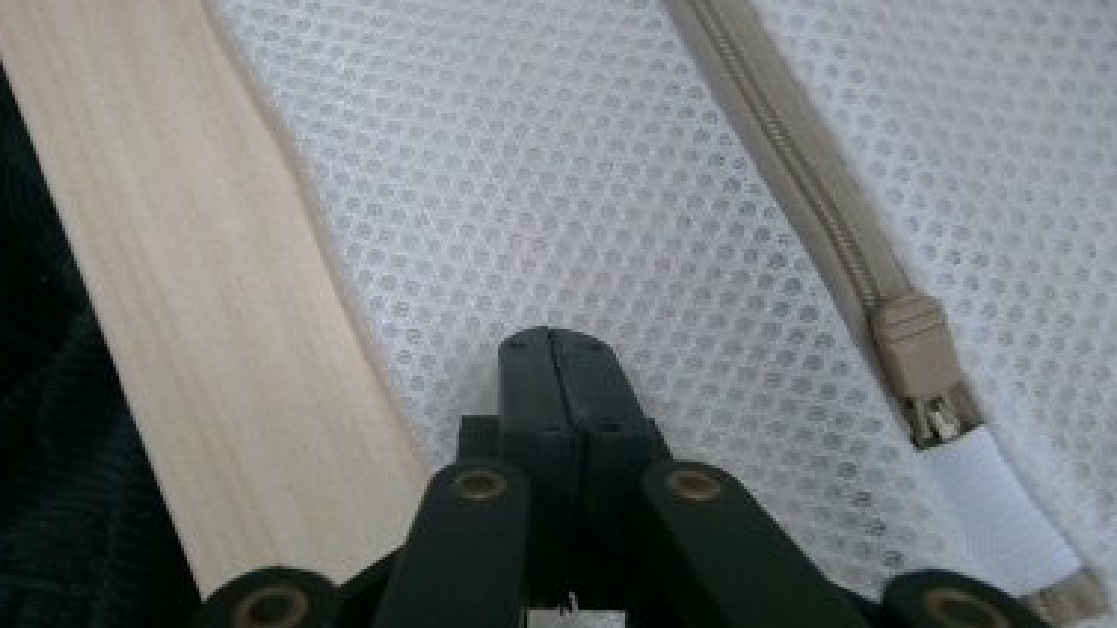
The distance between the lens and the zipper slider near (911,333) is 107 millimetres.
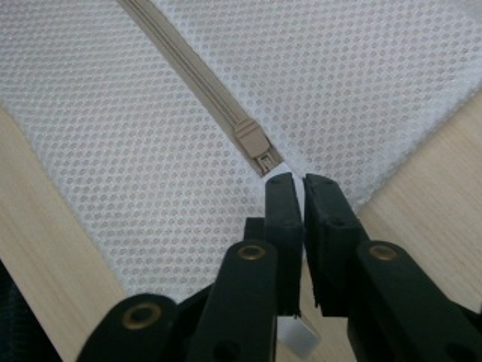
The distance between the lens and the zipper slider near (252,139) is 143 millimetres.
